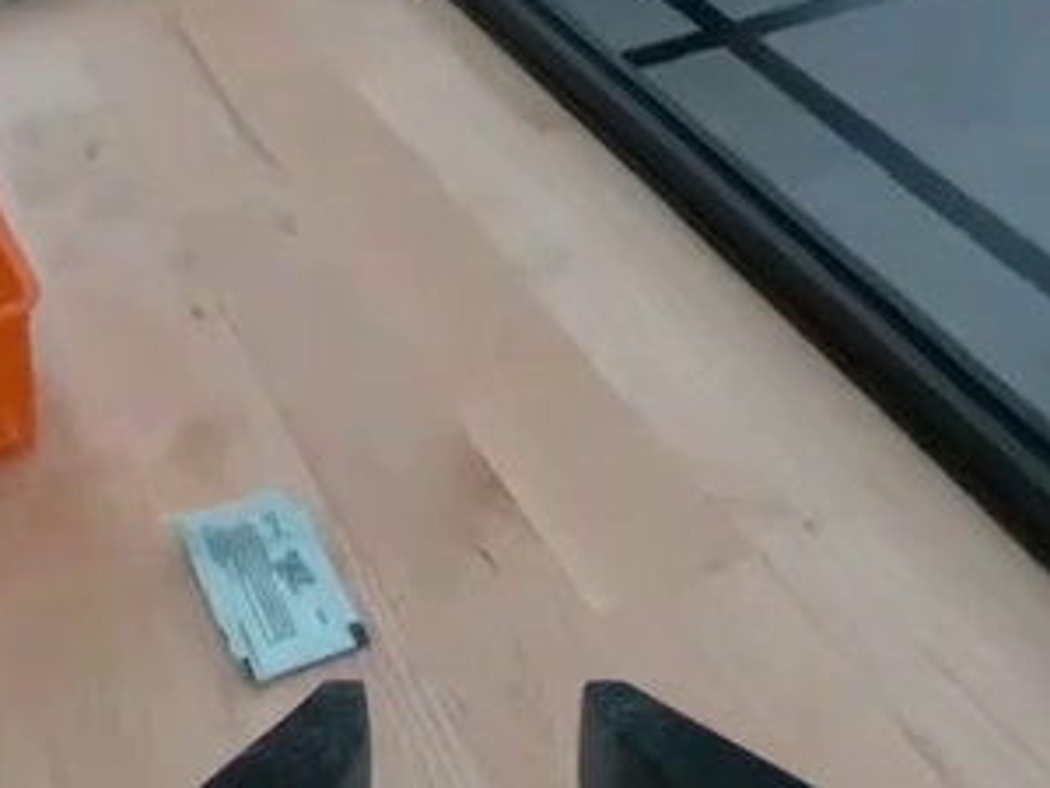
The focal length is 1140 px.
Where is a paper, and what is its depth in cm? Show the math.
Location: (288, 618)
Endpoints: (215, 611), (328, 555)
Span in pixels = sqrt((328 - 215)**2 + (611 - 555)**2) = 126 px
True span ~ 3.4 cm
Depth = focal length * true span / span in pixels = 1140 * 3.4 / 126 = 30.8 cm
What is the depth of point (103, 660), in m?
0.293
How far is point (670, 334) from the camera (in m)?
0.359
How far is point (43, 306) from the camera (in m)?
0.383
